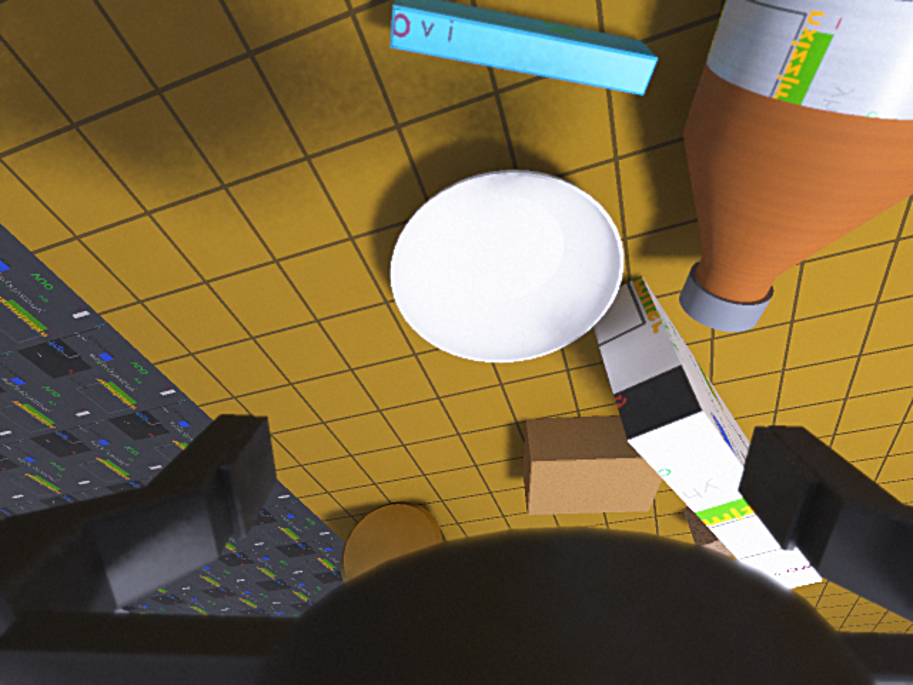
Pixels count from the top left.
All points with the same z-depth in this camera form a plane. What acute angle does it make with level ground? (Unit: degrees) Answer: 44
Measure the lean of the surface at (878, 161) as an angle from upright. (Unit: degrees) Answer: 89
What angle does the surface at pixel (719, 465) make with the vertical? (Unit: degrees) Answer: 90
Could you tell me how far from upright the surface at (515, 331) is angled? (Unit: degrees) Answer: 44
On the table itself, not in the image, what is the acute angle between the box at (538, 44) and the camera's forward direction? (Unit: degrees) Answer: 80
